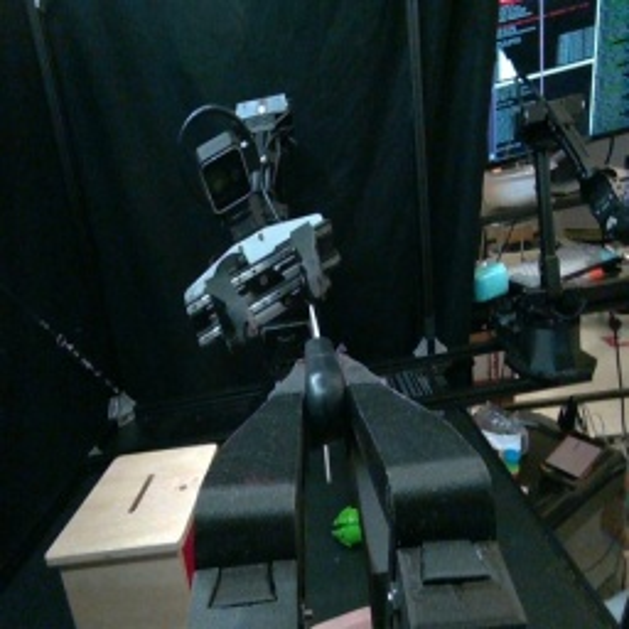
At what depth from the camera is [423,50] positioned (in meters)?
0.76

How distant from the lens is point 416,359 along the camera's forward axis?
32.88 inches

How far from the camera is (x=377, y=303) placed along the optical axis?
0.85 m

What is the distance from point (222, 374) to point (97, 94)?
50.4 centimetres

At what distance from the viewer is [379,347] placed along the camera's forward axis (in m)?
0.87

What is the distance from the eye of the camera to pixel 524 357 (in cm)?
72.6

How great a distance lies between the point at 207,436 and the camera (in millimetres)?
745

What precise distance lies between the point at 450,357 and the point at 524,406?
0.887 ft

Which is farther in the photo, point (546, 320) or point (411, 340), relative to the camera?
point (411, 340)

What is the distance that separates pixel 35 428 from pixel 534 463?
0.93 m

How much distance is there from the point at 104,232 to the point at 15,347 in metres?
0.27

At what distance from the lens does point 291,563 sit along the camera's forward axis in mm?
71

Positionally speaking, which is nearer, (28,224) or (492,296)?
(28,224)

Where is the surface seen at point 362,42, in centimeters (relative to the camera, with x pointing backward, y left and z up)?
(-75.2, -9.2, 40.4)

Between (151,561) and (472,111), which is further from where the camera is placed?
(472,111)

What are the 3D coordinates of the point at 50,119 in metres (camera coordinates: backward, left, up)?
(-0.756, 0.526, 0.295)

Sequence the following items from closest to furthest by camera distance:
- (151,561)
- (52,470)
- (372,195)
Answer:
(151,561)
(52,470)
(372,195)

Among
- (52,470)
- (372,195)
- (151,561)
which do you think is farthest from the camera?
(372,195)

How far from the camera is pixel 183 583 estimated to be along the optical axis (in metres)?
0.39

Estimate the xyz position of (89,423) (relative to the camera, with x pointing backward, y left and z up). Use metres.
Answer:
(-0.764, 0.452, -0.160)

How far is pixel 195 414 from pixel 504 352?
2.154ft

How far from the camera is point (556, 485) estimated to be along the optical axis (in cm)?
72.9

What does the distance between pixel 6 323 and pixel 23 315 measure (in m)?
0.04
